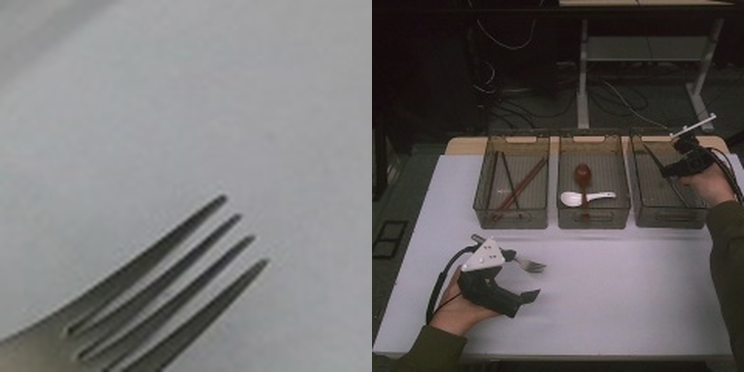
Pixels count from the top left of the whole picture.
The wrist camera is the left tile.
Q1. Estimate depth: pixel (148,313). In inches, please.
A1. 6.4 in.

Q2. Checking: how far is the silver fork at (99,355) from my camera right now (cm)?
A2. 15.4 cm.

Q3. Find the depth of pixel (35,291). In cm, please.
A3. 16.5 cm.

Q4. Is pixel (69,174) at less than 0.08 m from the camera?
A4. No.

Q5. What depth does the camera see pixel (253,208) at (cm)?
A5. 18.1 cm.

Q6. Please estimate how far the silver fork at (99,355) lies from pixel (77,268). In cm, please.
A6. 2.2 cm.

